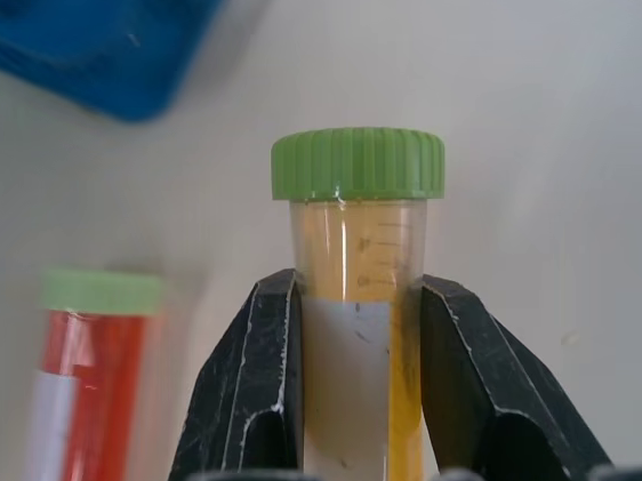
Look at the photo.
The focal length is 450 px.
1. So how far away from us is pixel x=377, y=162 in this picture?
8.0 centimetres.
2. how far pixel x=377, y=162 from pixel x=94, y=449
12.1 centimetres.
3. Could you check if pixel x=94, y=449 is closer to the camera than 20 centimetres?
Yes.
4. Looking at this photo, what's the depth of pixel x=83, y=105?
16.9 centimetres.
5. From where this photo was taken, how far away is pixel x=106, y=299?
13.6 centimetres.
